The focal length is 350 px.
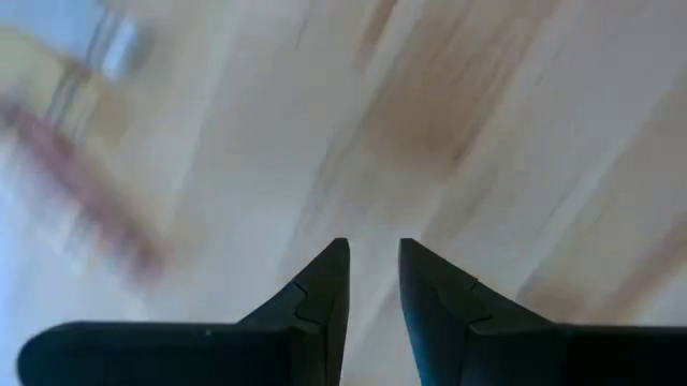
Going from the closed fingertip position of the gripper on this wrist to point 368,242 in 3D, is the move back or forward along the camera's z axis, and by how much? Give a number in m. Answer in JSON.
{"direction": "forward", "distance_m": 0.022}

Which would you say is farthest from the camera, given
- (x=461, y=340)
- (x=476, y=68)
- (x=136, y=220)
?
(x=136, y=220)

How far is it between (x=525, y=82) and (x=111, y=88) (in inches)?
5.64

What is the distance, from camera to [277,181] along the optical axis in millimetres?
129

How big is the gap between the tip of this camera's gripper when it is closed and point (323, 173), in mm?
36

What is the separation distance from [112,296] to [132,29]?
0.111m

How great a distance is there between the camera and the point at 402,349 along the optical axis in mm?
143

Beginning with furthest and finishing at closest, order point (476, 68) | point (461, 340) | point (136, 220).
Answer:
1. point (136, 220)
2. point (476, 68)
3. point (461, 340)

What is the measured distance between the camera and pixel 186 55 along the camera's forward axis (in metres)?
0.119

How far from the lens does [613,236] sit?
121 mm

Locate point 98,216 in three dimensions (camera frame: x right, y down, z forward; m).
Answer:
(-0.099, 0.008, 0.138)

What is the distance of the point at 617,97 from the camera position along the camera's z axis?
10.9 cm

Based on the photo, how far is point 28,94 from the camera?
12.9 centimetres

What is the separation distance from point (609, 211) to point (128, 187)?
177mm

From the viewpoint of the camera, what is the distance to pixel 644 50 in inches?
4.12

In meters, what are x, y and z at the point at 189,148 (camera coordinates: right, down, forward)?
(-0.058, -0.018, 0.128)

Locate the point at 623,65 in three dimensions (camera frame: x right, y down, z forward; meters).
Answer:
(0.086, -0.040, 0.106)

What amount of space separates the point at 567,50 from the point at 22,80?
18.9 centimetres

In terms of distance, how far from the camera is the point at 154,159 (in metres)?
0.131

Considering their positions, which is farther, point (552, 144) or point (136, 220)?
point (136, 220)

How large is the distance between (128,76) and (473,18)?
0.119 metres

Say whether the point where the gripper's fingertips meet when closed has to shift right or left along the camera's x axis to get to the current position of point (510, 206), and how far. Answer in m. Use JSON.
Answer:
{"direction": "right", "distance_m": 0.048}

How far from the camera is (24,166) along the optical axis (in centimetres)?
13.7

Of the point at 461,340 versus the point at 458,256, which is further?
the point at 458,256

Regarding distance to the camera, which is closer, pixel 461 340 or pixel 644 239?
pixel 461 340

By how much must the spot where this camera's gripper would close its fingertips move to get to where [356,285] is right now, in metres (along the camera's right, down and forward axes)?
(-0.006, 0.016, 0.027)

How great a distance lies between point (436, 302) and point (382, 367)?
0.090m
